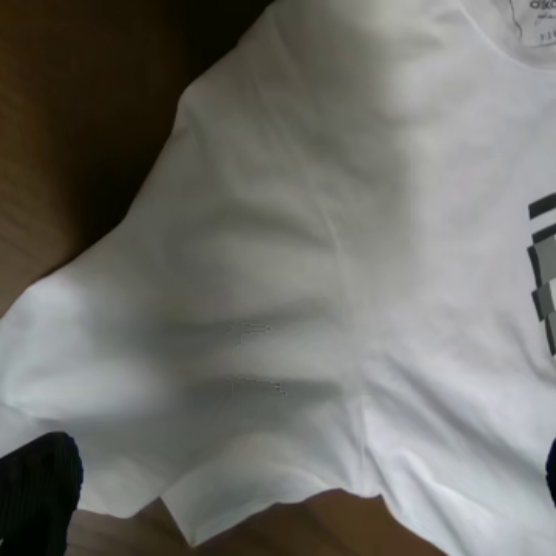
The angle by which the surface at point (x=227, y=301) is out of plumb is 90°.
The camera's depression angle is 71°.
